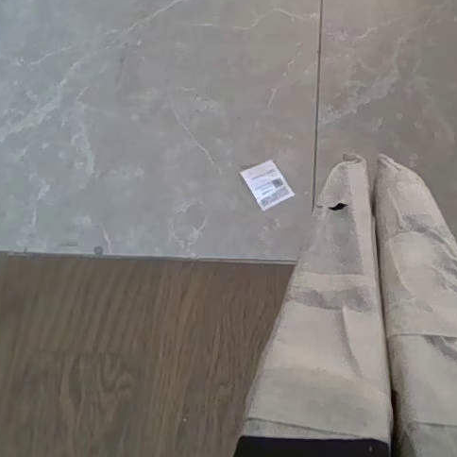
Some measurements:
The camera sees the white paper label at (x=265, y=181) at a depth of 88 cm.
